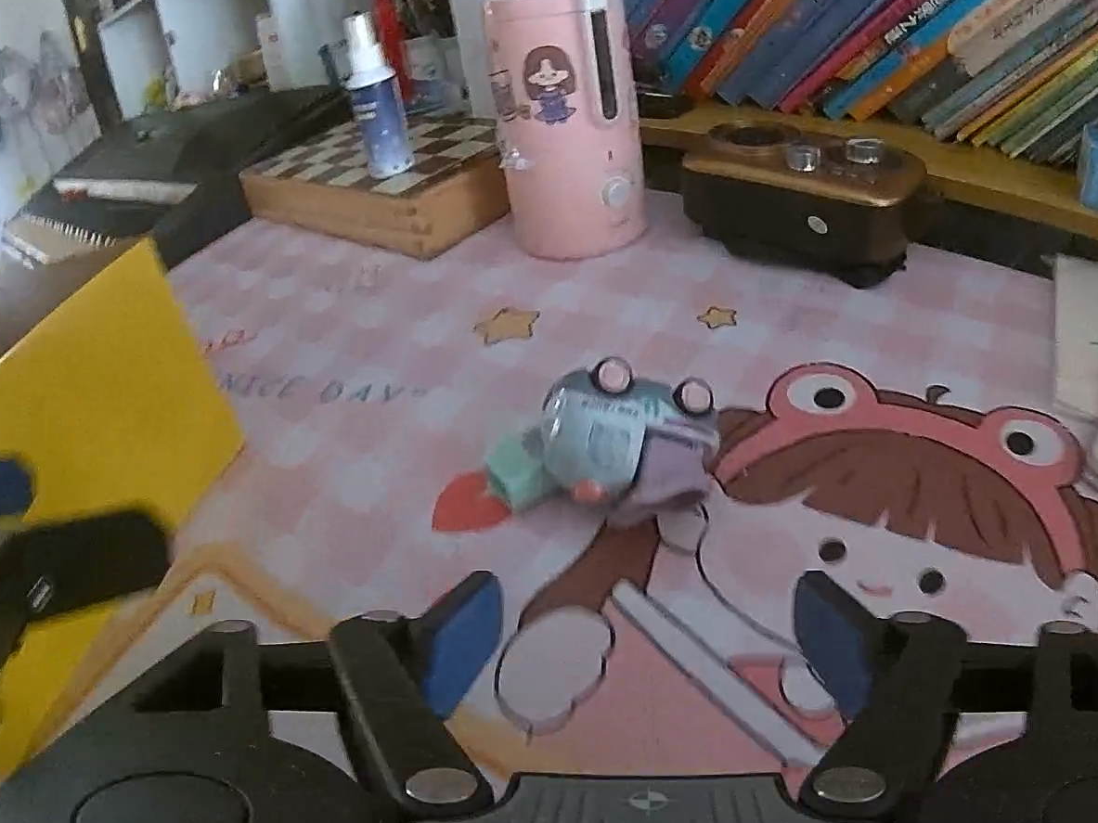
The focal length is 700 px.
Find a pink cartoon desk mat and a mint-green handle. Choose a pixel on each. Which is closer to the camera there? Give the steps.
Pink cartoon desk mat: at (855, 358), depth ~ 32.0 cm
Mint-green handle: at (515, 474), depth ~ 25.6 cm
Compare the depths: 25.6 < 32.0
Answer: mint-green handle
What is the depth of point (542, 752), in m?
0.191
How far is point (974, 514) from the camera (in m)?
0.242
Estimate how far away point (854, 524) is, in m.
0.246
